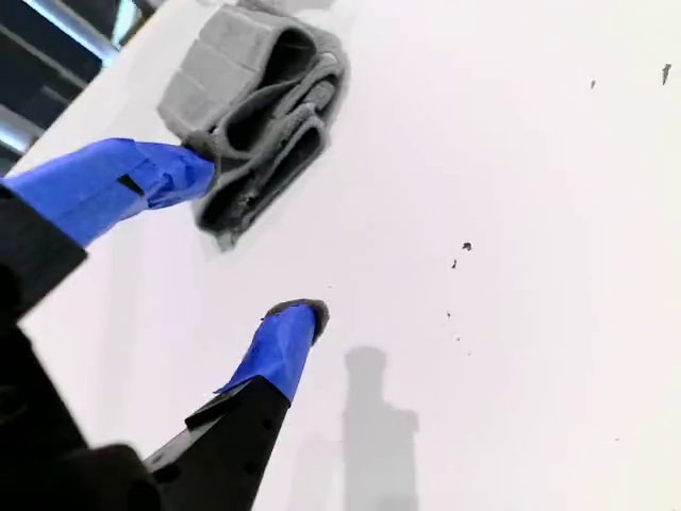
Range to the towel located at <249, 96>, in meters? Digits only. 0.20
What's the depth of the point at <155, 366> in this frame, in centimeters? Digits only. 22
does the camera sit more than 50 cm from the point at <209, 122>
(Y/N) N
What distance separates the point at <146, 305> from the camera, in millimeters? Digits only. 241
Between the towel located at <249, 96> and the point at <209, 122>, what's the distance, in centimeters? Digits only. 2
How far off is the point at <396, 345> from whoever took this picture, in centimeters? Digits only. 16
